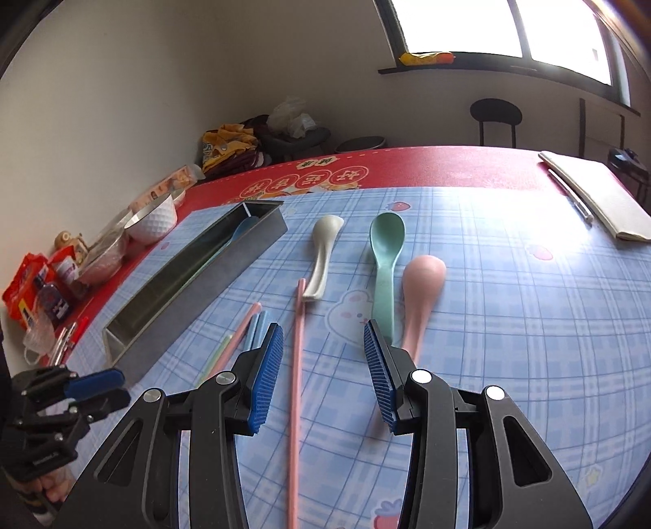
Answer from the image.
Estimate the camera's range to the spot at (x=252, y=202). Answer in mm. 349mm
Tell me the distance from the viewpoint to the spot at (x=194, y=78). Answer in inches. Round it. 33in
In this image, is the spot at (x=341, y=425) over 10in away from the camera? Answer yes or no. no
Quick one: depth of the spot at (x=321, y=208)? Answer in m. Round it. 0.35m
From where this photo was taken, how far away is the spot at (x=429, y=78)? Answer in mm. 792mm
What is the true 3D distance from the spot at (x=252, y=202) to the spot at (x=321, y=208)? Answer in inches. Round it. 4in
